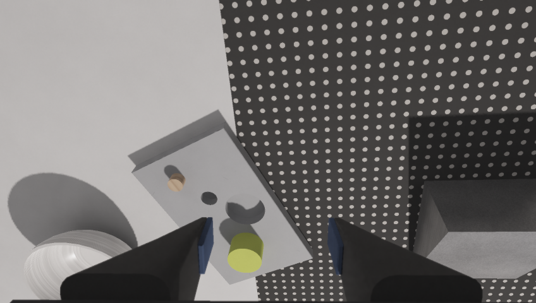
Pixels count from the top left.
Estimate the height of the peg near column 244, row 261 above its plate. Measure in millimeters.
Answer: 21
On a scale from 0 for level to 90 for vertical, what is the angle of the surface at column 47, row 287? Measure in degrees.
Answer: 69
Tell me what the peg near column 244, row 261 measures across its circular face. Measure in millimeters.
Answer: 32
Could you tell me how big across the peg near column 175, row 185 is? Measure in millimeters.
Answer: 13
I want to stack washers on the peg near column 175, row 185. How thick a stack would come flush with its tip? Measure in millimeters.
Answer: 9
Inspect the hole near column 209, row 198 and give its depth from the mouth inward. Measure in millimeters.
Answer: 9
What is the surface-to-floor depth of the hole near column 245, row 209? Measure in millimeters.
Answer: 10
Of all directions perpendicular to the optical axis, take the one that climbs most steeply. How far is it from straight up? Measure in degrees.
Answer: 58
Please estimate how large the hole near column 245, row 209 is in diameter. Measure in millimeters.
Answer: 37
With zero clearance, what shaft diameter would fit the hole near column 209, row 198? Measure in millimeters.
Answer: 15
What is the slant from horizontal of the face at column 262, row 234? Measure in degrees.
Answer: 1
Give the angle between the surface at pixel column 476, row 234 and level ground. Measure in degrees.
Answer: 25
